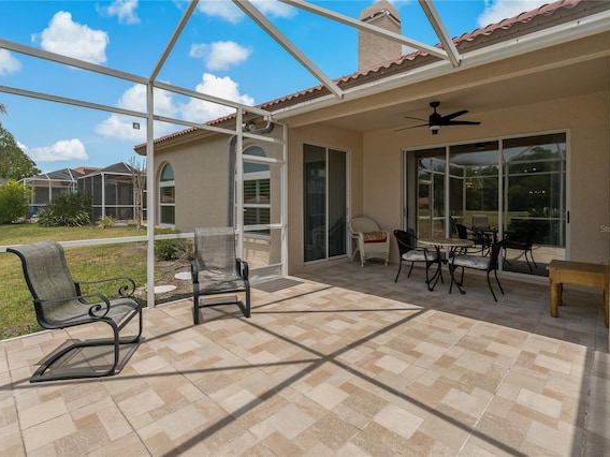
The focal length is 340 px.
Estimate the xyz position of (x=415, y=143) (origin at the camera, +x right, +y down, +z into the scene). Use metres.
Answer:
(2.42, -1.89, 7.52)

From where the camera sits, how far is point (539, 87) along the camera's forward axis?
16.7ft

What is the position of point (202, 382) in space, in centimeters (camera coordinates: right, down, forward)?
(-82, 123, 268)

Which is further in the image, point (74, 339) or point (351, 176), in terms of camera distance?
point (351, 176)

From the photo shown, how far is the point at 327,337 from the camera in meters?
3.61

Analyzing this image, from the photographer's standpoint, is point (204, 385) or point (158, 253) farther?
point (158, 253)

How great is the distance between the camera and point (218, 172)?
7717mm

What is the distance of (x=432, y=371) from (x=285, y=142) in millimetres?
4747

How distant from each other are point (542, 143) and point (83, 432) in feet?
24.3

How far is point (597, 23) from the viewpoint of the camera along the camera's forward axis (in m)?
3.13

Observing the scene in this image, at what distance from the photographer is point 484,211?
684 centimetres

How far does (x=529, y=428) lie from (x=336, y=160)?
20.9 feet

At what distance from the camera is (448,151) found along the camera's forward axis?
7245 mm

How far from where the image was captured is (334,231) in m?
7.91

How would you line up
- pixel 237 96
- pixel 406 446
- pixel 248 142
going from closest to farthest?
1. pixel 406 446
2. pixel 237 96
3. pixel 248 142

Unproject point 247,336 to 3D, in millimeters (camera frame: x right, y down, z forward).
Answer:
(-622, 1162, 3614)

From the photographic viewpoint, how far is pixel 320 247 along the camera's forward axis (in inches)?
299

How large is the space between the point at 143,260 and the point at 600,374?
7963mm

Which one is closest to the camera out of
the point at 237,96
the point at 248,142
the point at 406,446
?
the point at 406,446

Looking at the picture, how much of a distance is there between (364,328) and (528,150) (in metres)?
4.85

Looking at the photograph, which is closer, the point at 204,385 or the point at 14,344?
the point at 204,385

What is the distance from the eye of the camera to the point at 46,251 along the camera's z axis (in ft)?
10.1

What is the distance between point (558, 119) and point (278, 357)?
6.06m
